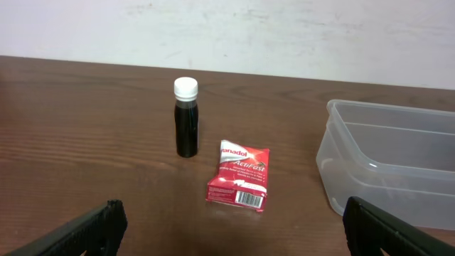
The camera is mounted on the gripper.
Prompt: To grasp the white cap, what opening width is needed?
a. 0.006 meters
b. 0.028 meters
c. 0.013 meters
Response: b. 0.028 meters

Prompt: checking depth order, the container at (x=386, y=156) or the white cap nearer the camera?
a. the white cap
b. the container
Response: a. the white cap

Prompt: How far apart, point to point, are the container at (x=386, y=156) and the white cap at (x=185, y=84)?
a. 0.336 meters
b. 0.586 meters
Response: a. 0.336 meters

